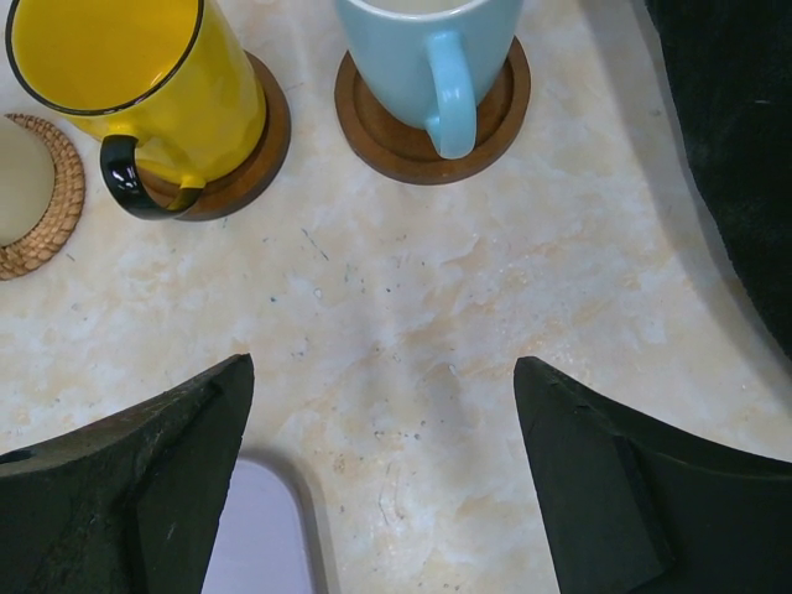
Query: What is the projected distance from the fingertips to the blue cup at (430, 56) along the approach direction, in centimetres?
Result: around 9.9 cm
Query: How far across, left or right, is the yellow cup at (139, 71) from the jaws, in centimetres?
Result: left by 13.7 cm
Query: Tell me whether the black blanket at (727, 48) is left or right of the end effector.
Result: right
Query: From the jaws, how far left or right is the blue cup at (430, 56), in centimetres?
Result: right by 1.6 cm
